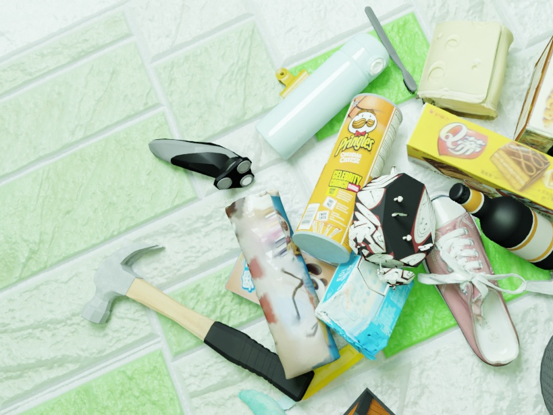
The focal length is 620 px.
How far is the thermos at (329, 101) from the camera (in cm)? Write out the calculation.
Edges: (268, 144), (380, 42)
Real span parallel to the image plane ≈ 21.1 cm
Span in pixels = √((380 - 268)² + (144 - 42)²) = 151 px
Distance from the camera = focal length × real span / span in pixels = 620 × 21.1 / 151 = 86.6 cm
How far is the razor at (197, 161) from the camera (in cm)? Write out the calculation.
Edges: (155, 139), (251, 183)
Real span parallel to the image plane ≈ 14.9 cm
Span in pixels = √((251 - 155)² + (183 - 139)²) = 106 px
Distance from the camera = focal length × real span / span in pixels = 620 × 14.9 / 106 = 87.2 cm
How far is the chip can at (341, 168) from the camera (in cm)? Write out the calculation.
Edges: (381, 96), (316, 258)
Real span parallel to the image plane ≈ 22.5 cm
Span in pixels = √((381 - 316)² + (258 - 96)²) = 175 px
Distance from the camera = focal length × real span / span in pixels = 620 × 22.5 / 175 = 79.7 cm
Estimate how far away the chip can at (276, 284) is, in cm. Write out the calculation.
Edges: (249, 196), (314, 369)
Real span parallel to the image plane ≈ 23.2 cm
Span in pixels = √((314 - 249)² + (369 - 196)²) = 185 px
Distance from the camera = focal length × real span / span in pixels = 620 × 23.2 / 185 = 77.8 cm
